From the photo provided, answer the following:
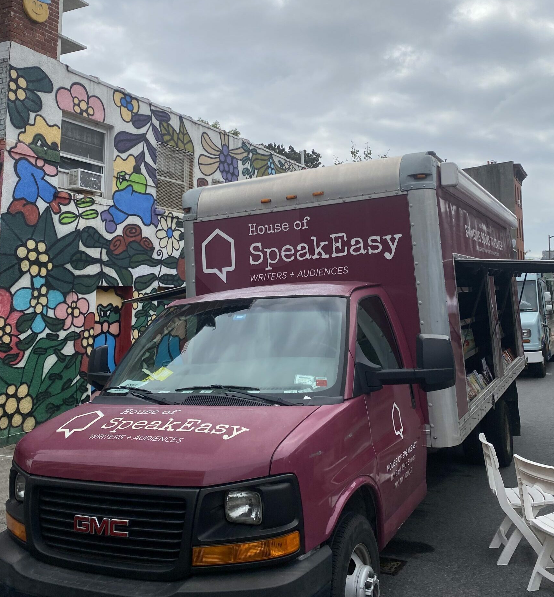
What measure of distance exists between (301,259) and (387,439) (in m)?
1.96

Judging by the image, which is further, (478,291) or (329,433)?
(478,291)

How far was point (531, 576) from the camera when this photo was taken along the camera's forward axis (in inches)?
163

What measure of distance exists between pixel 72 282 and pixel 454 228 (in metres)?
6.74

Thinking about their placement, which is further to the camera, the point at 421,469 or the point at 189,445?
the point at 421,469

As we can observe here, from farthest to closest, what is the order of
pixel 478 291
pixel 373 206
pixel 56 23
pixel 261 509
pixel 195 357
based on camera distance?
pixel 56 23 > pixel 478 291 > pixel 373 206 > pixel 195 357 > pixel 261 509

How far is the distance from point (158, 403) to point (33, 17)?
844 centimetres

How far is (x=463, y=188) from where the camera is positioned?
5484mm

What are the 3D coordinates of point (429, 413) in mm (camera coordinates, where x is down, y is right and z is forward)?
(874, 1156, 4586)

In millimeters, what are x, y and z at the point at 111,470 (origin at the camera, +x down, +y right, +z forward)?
(776, -748, 2739)

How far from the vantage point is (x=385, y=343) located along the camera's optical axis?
426 centimetres

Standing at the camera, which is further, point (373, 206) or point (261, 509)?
point (373, 206)

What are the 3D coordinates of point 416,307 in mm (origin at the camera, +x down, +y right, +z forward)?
(67, 1074, 4663)

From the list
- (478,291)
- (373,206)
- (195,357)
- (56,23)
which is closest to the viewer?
(195,357)

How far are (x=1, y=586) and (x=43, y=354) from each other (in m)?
7.03

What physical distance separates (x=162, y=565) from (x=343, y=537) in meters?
0.88

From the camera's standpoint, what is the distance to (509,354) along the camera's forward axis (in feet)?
27.1

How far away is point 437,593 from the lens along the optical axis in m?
4.01

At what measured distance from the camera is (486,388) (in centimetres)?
634

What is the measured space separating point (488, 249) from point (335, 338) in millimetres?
4065

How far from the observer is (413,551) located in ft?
15.6

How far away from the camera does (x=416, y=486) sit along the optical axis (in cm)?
430

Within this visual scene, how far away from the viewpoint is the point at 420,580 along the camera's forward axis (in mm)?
4207
